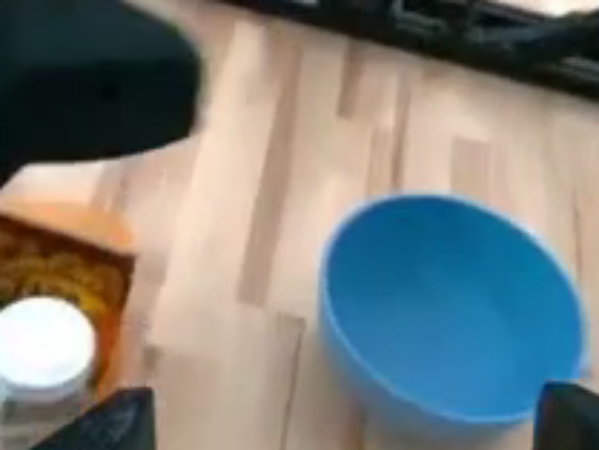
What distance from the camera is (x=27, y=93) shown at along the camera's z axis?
0.595 feet

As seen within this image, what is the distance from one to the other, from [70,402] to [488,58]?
1.623ft

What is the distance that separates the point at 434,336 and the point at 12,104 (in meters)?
0.412

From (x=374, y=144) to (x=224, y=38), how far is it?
14.5 cm

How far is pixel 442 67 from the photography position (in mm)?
757

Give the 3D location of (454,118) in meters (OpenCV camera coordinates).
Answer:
(0.117, -0.080, 0.718)

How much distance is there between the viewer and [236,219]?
0.601m

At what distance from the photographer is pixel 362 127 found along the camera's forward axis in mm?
688

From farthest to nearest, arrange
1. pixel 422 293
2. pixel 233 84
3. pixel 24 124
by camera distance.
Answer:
pixel 233 84 > pixel 422 293 > pixel 24 124

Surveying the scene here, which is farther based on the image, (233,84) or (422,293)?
(233,84)

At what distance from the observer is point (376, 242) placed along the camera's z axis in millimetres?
547

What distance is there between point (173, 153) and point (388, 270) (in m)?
0.172

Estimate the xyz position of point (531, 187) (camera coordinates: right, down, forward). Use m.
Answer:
(0.169, -0.027, 0.688)

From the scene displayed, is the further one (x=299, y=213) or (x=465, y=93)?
(x=465, y=93)

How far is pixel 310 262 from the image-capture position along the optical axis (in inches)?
23.29

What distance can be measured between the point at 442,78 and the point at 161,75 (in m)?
0.566

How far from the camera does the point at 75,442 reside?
0.285 ft

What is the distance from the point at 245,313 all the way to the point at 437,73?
298 millimetres

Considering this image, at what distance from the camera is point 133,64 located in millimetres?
197

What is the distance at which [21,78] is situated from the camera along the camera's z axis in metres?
0.179

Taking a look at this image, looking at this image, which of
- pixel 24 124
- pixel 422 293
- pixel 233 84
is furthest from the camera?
pixel 233 84

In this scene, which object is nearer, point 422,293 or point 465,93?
point 422,293

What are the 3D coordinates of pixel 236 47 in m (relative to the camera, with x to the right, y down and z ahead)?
(-0.049, -0.135, 0.714)
